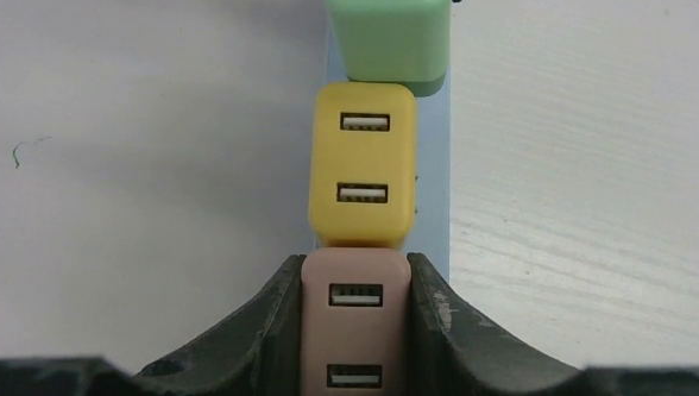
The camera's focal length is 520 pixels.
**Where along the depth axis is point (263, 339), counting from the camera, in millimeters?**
86 millimeters

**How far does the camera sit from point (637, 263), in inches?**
7.7 inches

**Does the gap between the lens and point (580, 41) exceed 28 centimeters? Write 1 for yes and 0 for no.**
0

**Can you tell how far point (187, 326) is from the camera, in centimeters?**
19.3 centimeters

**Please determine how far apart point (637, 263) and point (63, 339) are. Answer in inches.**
8.7 inches

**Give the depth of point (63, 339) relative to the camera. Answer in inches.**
7.6 inches

